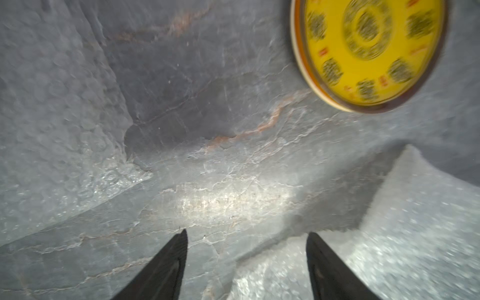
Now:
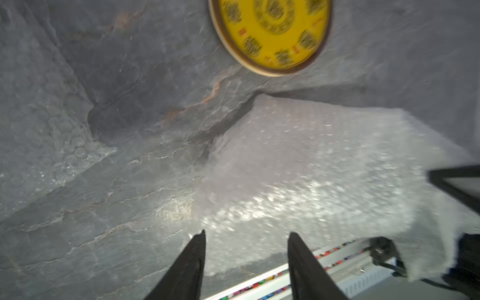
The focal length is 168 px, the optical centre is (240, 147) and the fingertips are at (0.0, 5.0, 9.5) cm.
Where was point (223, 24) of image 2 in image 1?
[303, 40]
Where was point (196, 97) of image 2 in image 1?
[250, 124]
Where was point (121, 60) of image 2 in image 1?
[172, 70]
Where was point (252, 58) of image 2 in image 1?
[330, 86]
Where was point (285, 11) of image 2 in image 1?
[380, 31]
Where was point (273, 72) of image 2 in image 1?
[350, 106]
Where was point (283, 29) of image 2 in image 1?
[373, 53]
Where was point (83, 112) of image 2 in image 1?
[120, 128]
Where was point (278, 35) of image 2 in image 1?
[365, 60]
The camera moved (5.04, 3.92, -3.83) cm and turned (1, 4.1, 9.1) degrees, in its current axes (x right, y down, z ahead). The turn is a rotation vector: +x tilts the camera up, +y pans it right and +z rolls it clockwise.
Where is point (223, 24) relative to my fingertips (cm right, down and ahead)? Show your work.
Match in image 1: (303, 40)
Lens distortion: small
Without the rotation = (303, 40) rotated by (-1, -4.1, -9.1) degrees = (272, 39)
Shift in x = 272 − 223 = 49 px
Pixels from centre = 272 − 240 = 32 px
Depth = (focal length × move right − pixels from centre × move ahead) ÷ shift = (168 × 5.04 − 32 × (-3.83)) ÷ 49 = (846.72 − (-122.56)) ÷ 49 = 969.28 ÷ 49 = 19.8 cm
Right of the camera ≈ -1.9 cm
Down from the camera ≈ -13.6 cm
From the fingertips = (right, down, depth) − fingertips = (-1.9, -13.6, 19.8) − (0.0, 5.0, 9.5) = (-1.9, -18.6, 10.3) cm
If I closed now, would that point be between the fingertips? no
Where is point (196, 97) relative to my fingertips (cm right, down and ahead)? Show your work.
Match in image 1: (250, 124)
Lens distortion: small
Without the rotation = (250, 124) rotated by (-1, -4.1, -9.1) degrees = (234, 127)
Shift in x = 234 − 196 = 38 px
Pixels from centre = 234 − 240 = -6 px
Depth = (focal length × move right − pixels from centre × move ahead) ÷ shift = (168 × 5.04 − (-6) × (-3.83)) ÷ 38 = (846.72 − 22.98) ÷ 38 = 823.74 ÷ 38 = 21.7 cm
Right of the camera ≈ -5.6 cm
Down from the camera ≈ -6.0 cm
From the fingertips = (right, down, depth) − fingertips = (-5.6, -6.0, 21.7) − (0.0, 5.0, 9.5) = (-5.6, -11.0, 12.2) cm
If I closed now, would that point be between the fingertips? no
